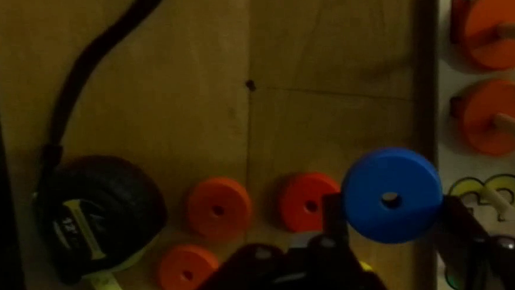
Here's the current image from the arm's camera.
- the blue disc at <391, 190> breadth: 0.037 m
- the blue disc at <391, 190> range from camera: 0.162 m
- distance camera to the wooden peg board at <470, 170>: 0.226 m
